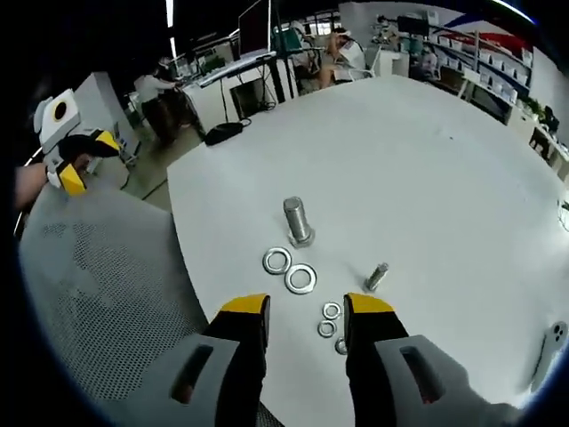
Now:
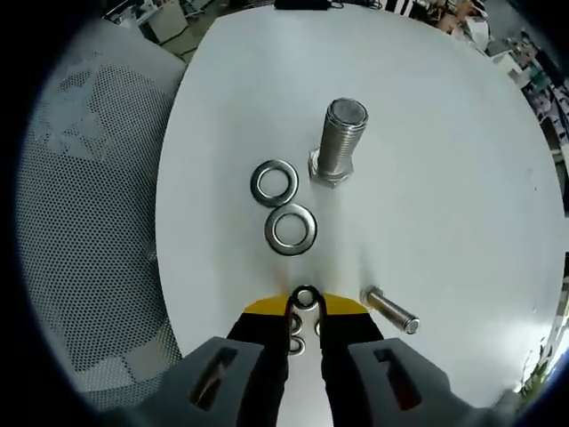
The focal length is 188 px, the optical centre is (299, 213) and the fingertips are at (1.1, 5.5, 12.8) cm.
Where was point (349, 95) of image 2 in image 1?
[290, 193]
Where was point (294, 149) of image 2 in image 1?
[276, 237]
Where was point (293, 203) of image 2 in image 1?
[293, 265]
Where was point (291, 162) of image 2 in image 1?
[279, 245]
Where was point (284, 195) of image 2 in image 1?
[285, 264]
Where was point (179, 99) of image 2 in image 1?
[181, 237]
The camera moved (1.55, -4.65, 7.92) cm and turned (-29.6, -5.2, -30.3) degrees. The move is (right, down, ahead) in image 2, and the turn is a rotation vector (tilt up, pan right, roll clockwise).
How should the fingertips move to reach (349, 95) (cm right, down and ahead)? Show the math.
Same point in image 1: (290, 193)
Lens distortion: too large to triangulate
Depth ≈ 15.0 cm
Right of the camera ≈ 4.8 cm
Down from the camera ≈ -11.2 cm
From the fingertips = (right, down, depth) − fingertips = (4.8, -11.2, 15.0) − (1.1, 5.5, 12.8) = (3.7, -16.7, 2.2) cm
Between the fingers? no
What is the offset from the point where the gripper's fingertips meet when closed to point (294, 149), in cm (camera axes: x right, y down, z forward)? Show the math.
Same point in image 1: (276, 237)
Lens distortion: too large to triangulate
Depth ≈ 14.1 cm
Right of the camera = (x − centre x) × depth / focal length = (294 − 299) × 14.1 / 188 = -0.4 cm
Down from the camera = (y − centre y) × depth / focal length = (149 − 213) × 14.1 / 188 = -4.8 cm
From the fingertips = (right, down, depth) − fingertips = (-0.4, -4.8, 14.1) − (1.1, 5.5, 12.8) = (-1.5, -10.3, 1.3) cm
Between the fingers? no
